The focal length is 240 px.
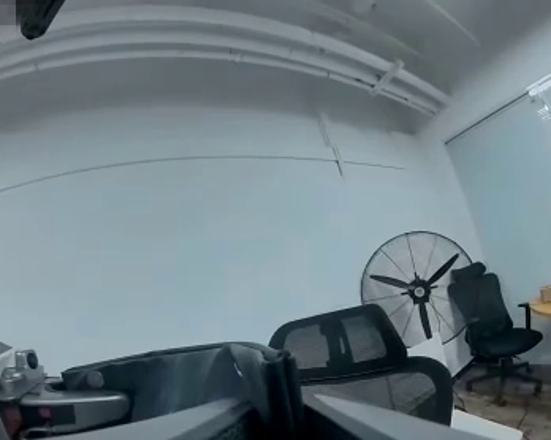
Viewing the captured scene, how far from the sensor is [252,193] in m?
1.579

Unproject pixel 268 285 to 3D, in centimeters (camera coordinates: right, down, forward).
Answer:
(-4.3, 38.0, 136.1)

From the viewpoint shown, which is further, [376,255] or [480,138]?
[480,138]

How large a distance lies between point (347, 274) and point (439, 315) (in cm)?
76.9

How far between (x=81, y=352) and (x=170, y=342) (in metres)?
0.471

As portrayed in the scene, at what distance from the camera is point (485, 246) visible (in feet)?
6.519

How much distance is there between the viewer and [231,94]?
6.275 ft

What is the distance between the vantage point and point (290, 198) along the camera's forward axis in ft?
5.460

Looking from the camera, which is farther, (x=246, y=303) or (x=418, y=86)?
(x=418, y=86)

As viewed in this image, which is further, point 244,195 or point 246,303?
point 244,195

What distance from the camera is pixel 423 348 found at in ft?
3.010

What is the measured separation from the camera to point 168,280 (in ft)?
3.894

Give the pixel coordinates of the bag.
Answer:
(152, 367)

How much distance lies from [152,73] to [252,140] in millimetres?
1007

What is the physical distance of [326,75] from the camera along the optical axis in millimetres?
1828

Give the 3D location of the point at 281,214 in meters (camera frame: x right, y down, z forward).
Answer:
(0.036, -0.038, 1.589)

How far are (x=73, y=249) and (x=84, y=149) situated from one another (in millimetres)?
656

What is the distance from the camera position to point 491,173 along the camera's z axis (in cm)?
193.1
